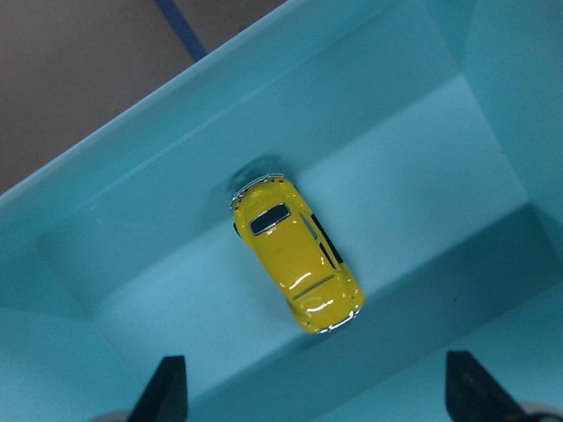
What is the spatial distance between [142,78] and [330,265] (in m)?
0.168

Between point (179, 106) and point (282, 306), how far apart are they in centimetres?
15.5

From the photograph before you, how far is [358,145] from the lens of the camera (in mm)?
272

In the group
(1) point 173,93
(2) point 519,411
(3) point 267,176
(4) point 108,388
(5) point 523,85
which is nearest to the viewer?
(2) point 519,411

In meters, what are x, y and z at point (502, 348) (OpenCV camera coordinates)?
(0.143, 0.089, 0.274)

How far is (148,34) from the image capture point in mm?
266

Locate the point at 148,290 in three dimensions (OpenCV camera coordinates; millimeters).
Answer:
(-92, 55, 295)

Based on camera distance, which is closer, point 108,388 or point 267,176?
point 267,176

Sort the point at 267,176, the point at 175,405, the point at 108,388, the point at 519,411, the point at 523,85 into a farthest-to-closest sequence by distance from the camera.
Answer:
the point at 108,388 → the point at 267,176 → the point at 523,85 → the point at 175,405 → the point at 519,411

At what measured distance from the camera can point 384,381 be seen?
0.300m

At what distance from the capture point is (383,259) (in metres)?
0.285

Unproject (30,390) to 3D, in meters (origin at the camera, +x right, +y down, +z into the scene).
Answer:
(-0.138, 0.099, 0.235)

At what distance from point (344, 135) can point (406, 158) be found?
43mm

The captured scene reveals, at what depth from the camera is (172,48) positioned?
10.49 inches

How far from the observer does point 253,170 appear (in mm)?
276

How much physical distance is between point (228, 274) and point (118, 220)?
0.082 metres

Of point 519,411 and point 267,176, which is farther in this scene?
point 267,176

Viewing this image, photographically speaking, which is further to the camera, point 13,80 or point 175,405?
point 13,80

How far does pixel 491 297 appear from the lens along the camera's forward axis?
28.6cm

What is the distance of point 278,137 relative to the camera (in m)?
0.272

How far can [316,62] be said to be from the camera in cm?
26.3

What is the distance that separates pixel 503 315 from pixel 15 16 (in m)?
0.377

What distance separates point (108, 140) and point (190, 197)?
0.097 m
